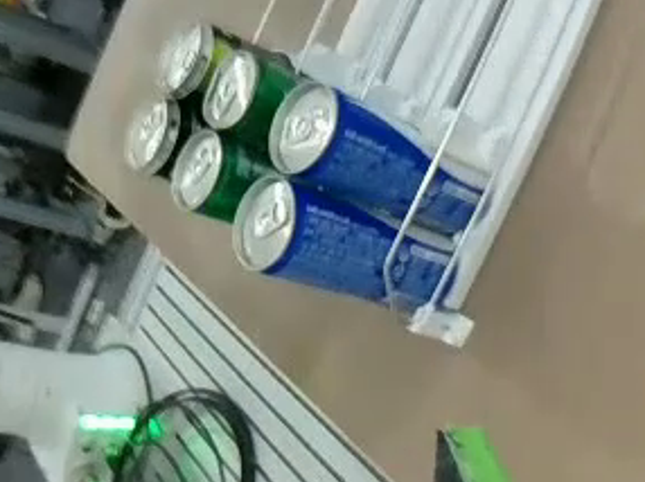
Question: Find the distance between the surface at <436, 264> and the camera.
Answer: It's about 475 millimetres away.

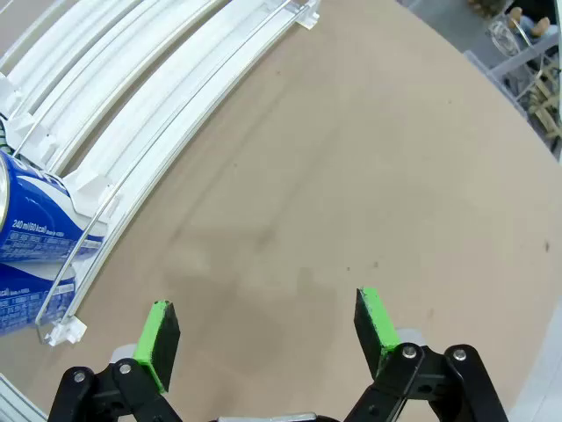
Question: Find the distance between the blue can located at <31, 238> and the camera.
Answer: It's about 118 millimetres away.

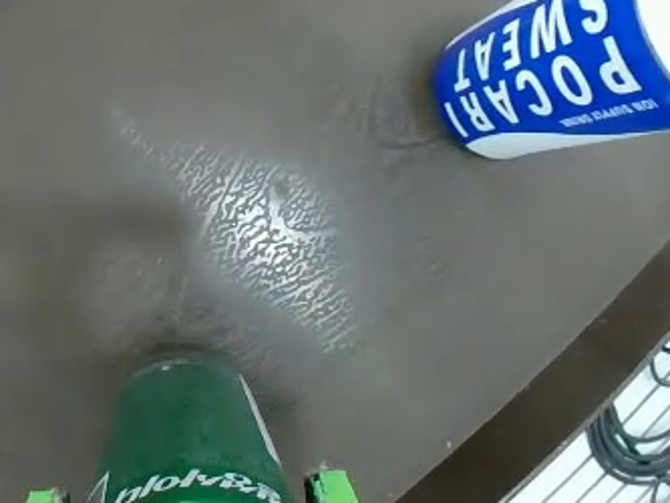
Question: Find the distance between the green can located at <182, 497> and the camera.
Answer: It's about 126 millimetres away.

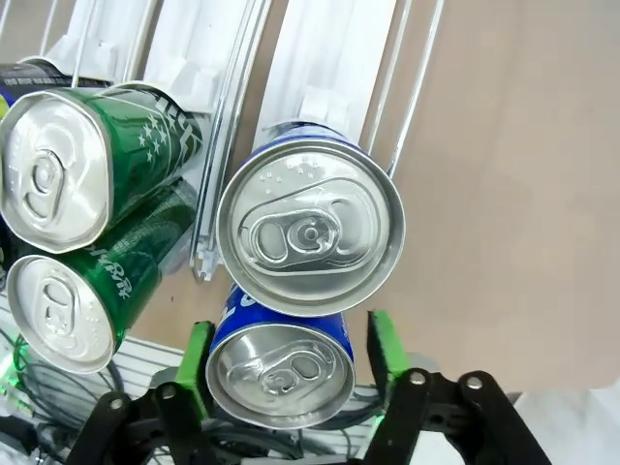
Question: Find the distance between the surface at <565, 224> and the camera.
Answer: It's about 251 millimetres away.

